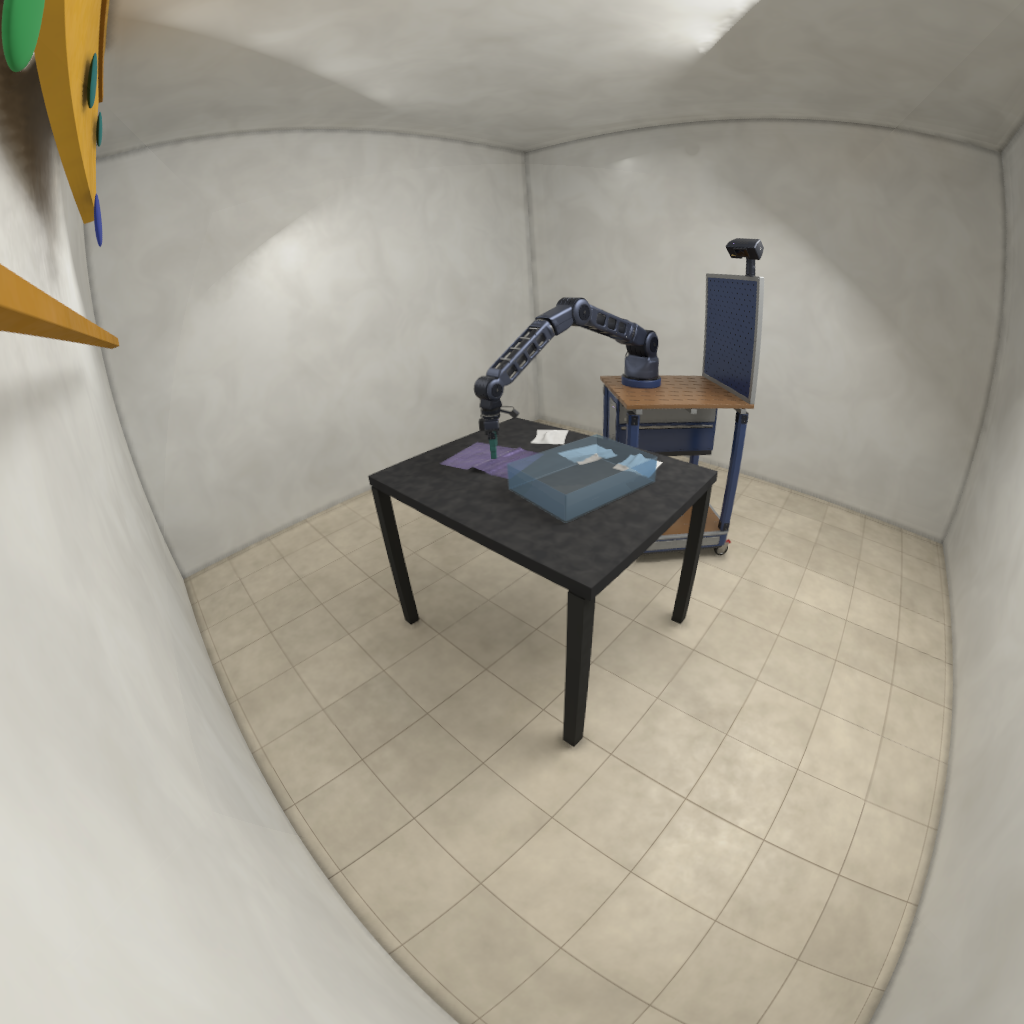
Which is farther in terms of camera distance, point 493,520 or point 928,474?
point 928,474

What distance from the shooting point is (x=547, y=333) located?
150.1 centimetres

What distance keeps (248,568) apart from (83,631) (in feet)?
7.065

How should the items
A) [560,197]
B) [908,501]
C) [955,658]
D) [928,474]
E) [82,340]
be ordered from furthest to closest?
1. [560,197]
2. [908,501]
3. [928,474]
4. [955,658]
5. [82,340]

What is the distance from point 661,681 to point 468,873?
3.221 ft

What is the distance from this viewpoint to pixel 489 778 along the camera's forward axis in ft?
4.110

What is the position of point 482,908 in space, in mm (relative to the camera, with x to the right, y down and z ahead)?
(-81, 1083, 867)

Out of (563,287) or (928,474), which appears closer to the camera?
(928,474)

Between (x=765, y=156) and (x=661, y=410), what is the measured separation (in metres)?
1.988

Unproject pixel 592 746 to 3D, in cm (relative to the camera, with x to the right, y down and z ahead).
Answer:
(27.1, 79.0, 133.3)

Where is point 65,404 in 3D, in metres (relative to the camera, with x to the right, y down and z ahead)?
(-1.119, -0.269, 0.681)

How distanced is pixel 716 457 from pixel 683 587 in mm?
1818

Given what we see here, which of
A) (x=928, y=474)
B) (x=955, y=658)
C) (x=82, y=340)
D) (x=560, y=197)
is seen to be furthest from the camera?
(x=560, y=197)

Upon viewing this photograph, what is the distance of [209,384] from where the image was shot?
2074mm

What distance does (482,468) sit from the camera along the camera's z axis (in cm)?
155.2

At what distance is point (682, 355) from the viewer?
299.1 centimetres

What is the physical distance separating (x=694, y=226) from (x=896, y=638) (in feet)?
9.230

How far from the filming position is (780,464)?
2771mm

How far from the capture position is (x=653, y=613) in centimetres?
187.4

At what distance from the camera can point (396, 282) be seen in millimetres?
2734

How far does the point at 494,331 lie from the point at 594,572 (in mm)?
3028

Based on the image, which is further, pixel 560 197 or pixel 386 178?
pixel 560 197

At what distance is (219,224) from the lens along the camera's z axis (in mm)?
1745
